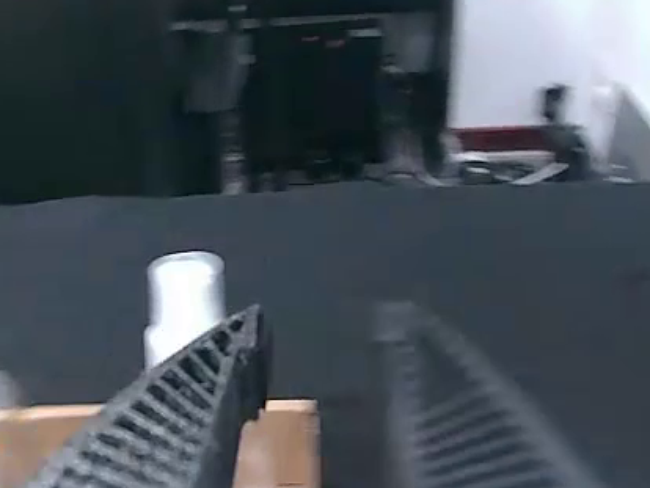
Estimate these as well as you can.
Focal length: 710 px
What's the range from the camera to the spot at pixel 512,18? about 1.564m
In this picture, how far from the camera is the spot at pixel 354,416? about 0.335m
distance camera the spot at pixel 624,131 about 1.165m
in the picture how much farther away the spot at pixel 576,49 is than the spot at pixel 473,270 about 0.936m
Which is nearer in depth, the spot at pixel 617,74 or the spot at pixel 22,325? the spot at pixel 22,325
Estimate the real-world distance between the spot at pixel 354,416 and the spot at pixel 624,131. about 0.995m
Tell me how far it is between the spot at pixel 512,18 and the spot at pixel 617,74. about 0.464m
